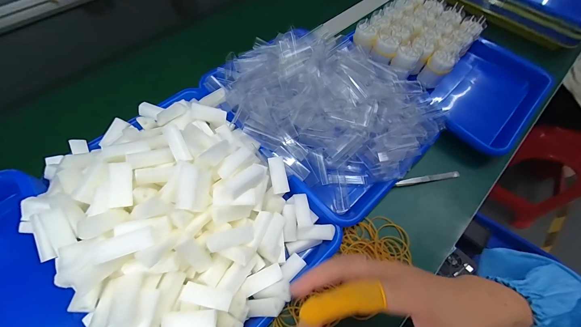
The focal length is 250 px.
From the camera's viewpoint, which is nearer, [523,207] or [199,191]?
[199,191]

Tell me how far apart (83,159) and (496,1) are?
926mm

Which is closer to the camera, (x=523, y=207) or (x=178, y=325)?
(x=178, y=325)

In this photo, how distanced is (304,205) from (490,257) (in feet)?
0.748

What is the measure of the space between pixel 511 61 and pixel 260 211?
0.571 metres

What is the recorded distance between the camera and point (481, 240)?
0.583 meters

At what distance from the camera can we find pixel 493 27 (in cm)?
69.0

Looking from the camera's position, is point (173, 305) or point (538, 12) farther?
point (538, 12)

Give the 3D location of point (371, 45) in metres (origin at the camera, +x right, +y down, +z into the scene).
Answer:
(0.145, -0.210, 0.448)

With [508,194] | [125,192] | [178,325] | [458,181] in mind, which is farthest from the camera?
[508,194]

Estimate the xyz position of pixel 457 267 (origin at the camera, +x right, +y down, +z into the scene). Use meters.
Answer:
(0.350, 0.218, 0.527)

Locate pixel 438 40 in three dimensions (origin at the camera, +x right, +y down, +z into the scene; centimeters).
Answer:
(26.6, -22.0, 45.2)

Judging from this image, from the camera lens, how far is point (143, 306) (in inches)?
8.42

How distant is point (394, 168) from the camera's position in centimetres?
35.8

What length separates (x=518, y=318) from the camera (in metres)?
0.194

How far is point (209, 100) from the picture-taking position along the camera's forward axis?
0.369 meters

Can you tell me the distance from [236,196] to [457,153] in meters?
0.368

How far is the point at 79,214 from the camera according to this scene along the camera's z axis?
0.251 m

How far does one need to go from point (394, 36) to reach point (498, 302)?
1.327 feet

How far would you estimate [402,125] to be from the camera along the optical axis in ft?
1.240

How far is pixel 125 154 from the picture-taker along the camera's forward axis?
27.6 cm

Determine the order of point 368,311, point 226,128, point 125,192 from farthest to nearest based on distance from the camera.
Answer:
point 226,128
point 125,192
point 368,311

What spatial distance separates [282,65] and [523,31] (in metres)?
0.677
